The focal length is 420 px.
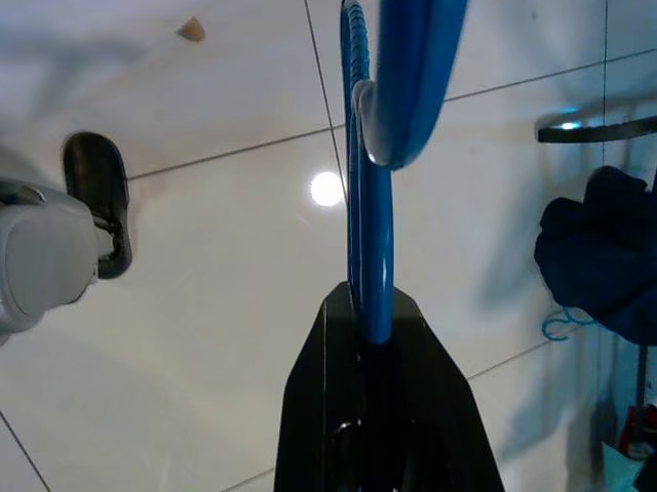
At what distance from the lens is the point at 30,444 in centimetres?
58.5

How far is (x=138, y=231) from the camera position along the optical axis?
56.3 centimetres

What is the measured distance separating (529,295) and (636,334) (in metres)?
0.192

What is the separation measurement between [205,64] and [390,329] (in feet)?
1.771

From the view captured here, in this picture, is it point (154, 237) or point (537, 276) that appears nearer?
point (154, 237)

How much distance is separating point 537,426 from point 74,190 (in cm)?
100.1

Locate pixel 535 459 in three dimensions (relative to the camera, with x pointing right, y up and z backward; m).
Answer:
(0.467, -0.495, -0.938)

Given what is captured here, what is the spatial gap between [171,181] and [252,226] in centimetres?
12.4

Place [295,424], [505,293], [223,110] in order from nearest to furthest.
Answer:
1. [295,424]
2. [223,110]
3. [505,293]

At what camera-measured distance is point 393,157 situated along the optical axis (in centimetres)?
6.2

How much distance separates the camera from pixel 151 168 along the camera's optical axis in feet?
1.797

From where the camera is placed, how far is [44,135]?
0.494 meters

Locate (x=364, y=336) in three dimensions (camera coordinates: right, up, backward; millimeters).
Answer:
(6, -17, -74)

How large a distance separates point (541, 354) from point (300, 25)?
31.39 inches

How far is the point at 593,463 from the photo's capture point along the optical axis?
1.020 meters

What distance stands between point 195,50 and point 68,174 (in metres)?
0.222

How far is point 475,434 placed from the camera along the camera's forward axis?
63 millimetres

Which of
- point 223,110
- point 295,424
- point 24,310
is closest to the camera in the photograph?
point 295,424

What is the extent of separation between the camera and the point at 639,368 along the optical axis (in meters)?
0.933

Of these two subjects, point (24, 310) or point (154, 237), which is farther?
point (154, 237)

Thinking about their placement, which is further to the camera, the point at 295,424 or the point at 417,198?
the point at 417,198

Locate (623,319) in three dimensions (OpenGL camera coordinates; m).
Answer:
(0.548, -0.146, -0.771)

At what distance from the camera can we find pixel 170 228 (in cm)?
57.3
